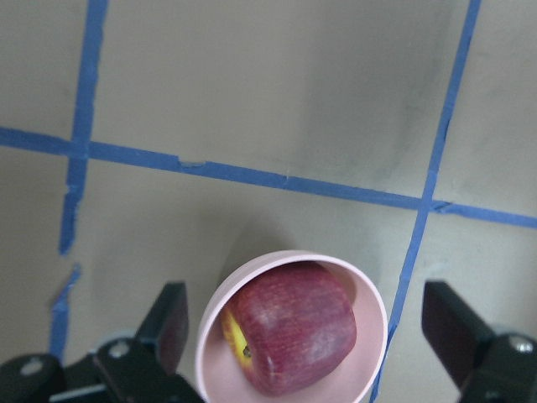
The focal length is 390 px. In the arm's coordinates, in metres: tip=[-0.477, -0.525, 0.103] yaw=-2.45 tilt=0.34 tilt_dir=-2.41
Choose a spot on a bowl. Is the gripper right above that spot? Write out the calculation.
Bowl: at (222, 382)
Spot straight below the gripper: (241, 229)
Error right in the image ≈ -0.021 m
Error up in the image ≈ -0.089 m
Image right, in the arm's axes = (cos(yaw), sin(yaw)) = (cos(-2.45), sin(-2.45)) = (-0.770, -0.638)
Image up, in the arm's axes = (-sin(yaw), cos(yaw)) = (0.638, -0.770)
Move = error right × image right + error up × image up = -0.021 × (-0.770, -0.638) + (-0.089) × (0.638, -0.770) = (-0.041, 0.082) m
New position = tip + move = (-0.477, -0.525) + (-0.041, 0.082) = (-0.518, -0.443) m
Length of the move = √((-0.041)² + 0.082²) = 0.092 m
Lined up (within 0.02 m)? 0.092 ≥ 0.02, so no
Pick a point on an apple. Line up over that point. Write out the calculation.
Apple: at (288, 323)
Spot straight below the gripper: (241, 229)
Error right in the image ≈ 0.012 m
Error up in the image ≈ -0.041 m
Image right, in the arm's axes = (cos(yaw), sin(yaw)) = (cos(-2.45), sin(-2.45)) = (-0.770, -0.638)
Image up, in the arm's axes = (-sin(yaw), cos(yaw)) = (0.638, -0.770)
Move = error right × image right + error up × image up = 0.012 × (-0.770, -0.638) + (-0.041) × (0.638, -0.770) = (-0.035, 0.024) m
New position = tip + move = (-0.477, -0.525) + (-0.035, 0.024) = (-0.512, -0.501) m
Length of the move = √((-0.035)² + 0.024²) = 0.042 m
Lined up before the move (within 0.02 m)? 0.042 ≥ 0.02, so no
